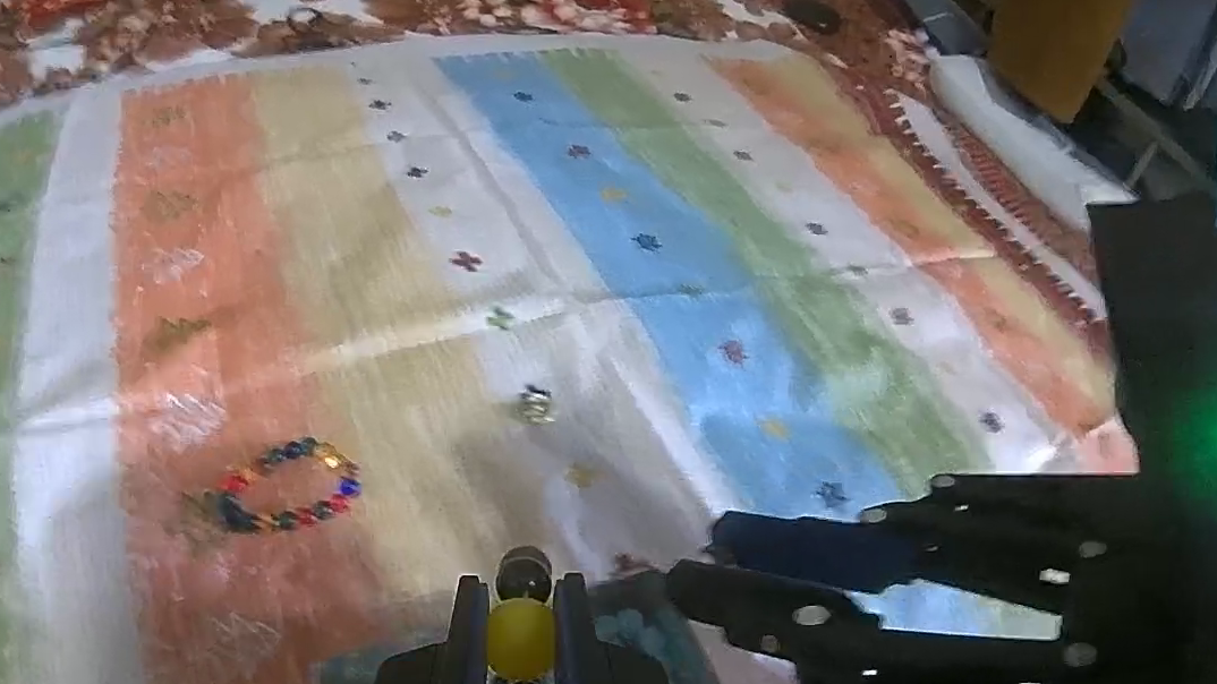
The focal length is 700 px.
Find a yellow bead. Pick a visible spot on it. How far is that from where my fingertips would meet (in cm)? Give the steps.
Where the fingertips would meet: pixel (517, 611), depth ≈ 13.1 cm
Yellow bead: pixel (521, 631), depth ≈ 11.1 cm
Ahead = object depth − fingertip depth = 11.1 − 13.1 = -2.0 cm
Right of the fingertips ≈ 0.1 cm
Down from the fingertips ≈ -0.2 cm
Total distance = √(ahead² + right² + down²) = √((-2.0)² + 0.1² + (-0.2)²) = 2.0 cm
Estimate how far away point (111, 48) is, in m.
0.589
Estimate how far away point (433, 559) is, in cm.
32.9
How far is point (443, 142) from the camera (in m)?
0.542
